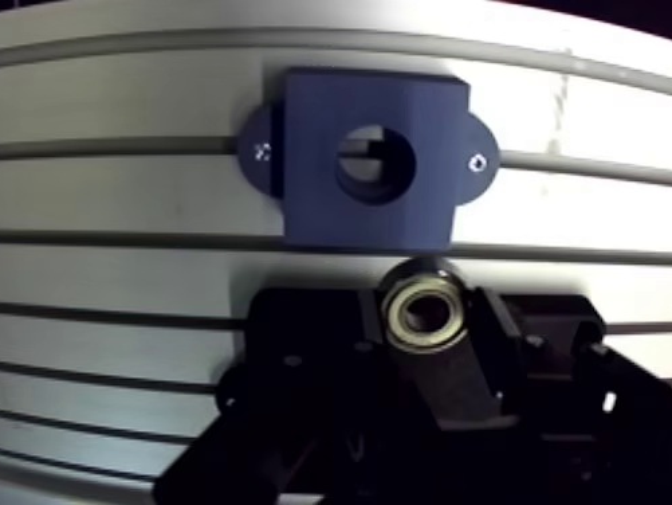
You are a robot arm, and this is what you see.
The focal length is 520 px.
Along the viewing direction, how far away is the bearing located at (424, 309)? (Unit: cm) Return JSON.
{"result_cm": 17.9}
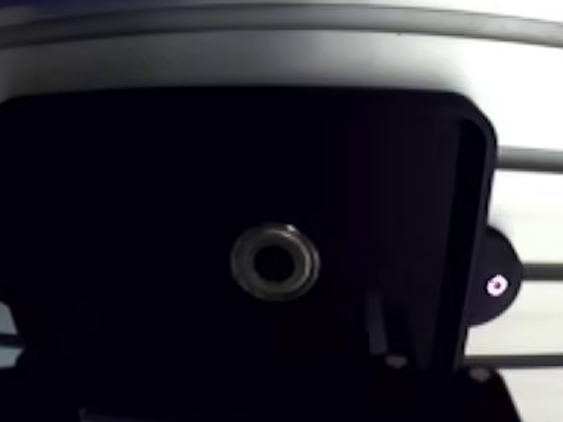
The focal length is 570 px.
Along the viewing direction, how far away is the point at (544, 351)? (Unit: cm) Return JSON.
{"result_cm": 23.9}
